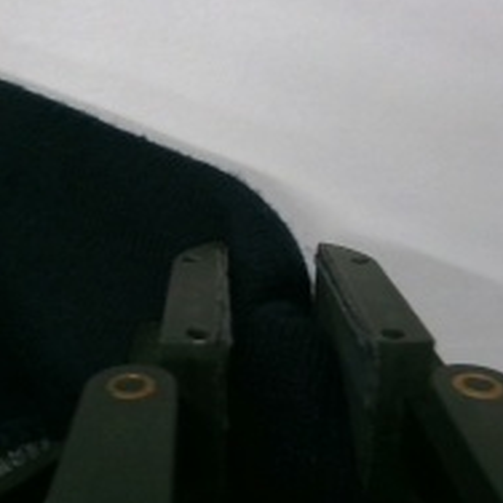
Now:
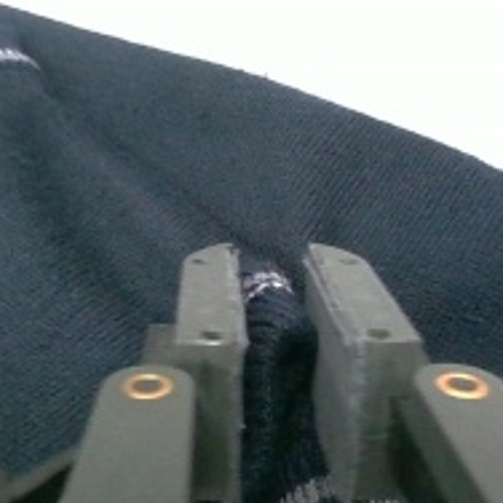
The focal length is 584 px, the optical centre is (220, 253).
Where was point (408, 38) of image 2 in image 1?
out of view
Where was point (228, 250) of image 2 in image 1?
moved
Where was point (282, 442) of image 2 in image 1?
moved
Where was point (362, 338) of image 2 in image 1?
moved
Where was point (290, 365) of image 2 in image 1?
moved
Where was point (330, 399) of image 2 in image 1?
on the gripper
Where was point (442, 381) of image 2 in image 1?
on the gripper
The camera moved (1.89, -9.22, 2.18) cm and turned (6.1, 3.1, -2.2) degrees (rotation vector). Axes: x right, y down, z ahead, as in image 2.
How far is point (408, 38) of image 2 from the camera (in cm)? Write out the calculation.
In image 1: out of view, so can't triangulate
Estimated depth ~ 17.6 cm
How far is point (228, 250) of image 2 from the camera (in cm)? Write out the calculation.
In image 1: it moved, so can't triangulate
Estimated depth ~ 11.5 cm
